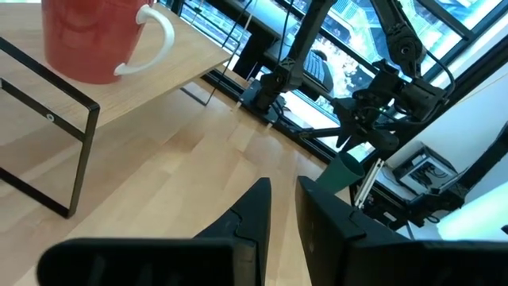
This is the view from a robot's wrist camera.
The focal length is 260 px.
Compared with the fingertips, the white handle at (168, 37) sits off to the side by 9.7 cm to the left.
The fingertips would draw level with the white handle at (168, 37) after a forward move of 17.5 cm.
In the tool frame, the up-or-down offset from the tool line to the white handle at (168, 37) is 6.9 cm up.
